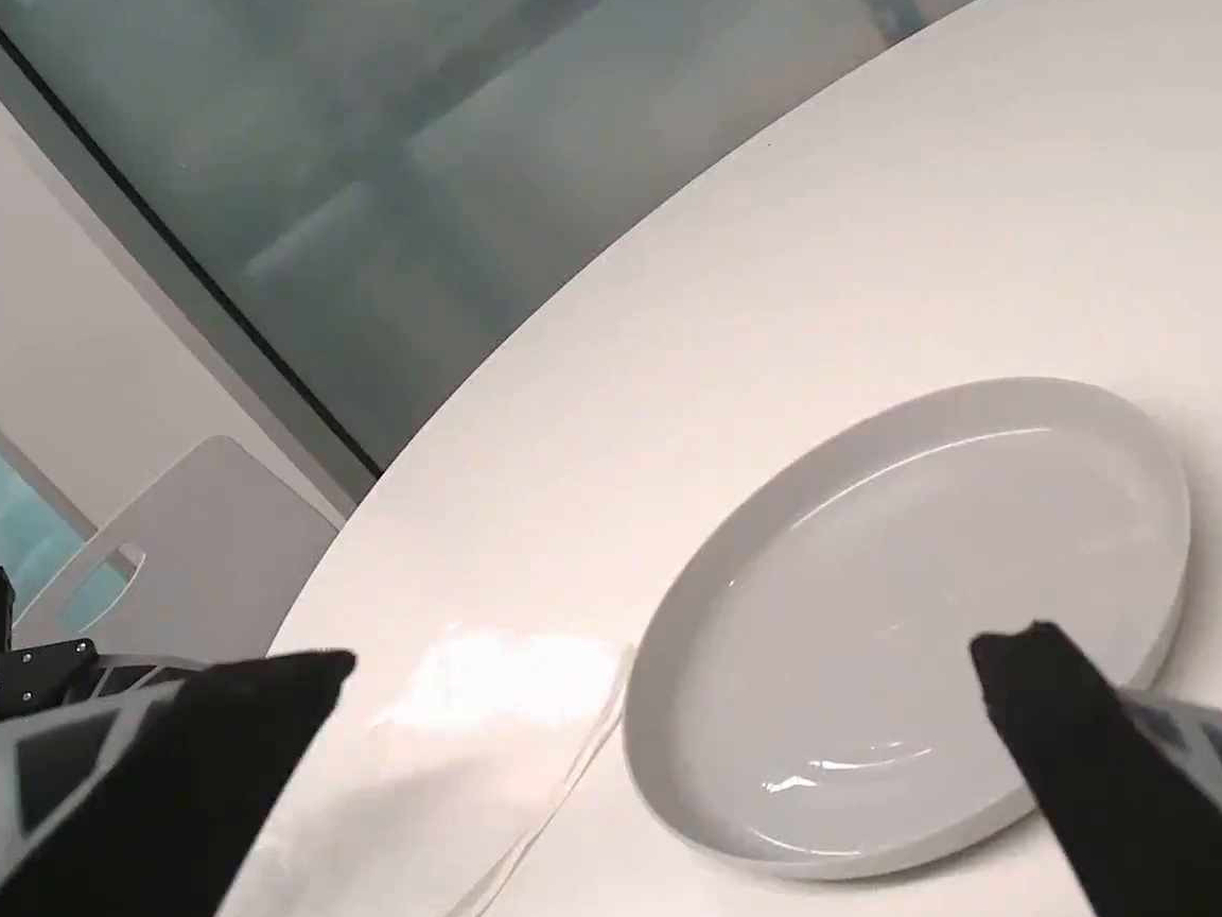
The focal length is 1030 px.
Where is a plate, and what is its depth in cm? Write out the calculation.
Position in the image: (911, 616)
Opposite edges: (707, 852), (1124, 400)
Span in pixels = √((1124 − 707)² + (852 − 400)²) = 615 px
Physical span ≈ 18.1 cm
Distance from the camera = focal length × physical span ÷ span in pixels = 1030 × 18.1 ÷ 615 = 30.3 cm
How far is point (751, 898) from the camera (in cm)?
26.5
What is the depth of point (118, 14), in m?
1.170
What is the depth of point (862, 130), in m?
0.754
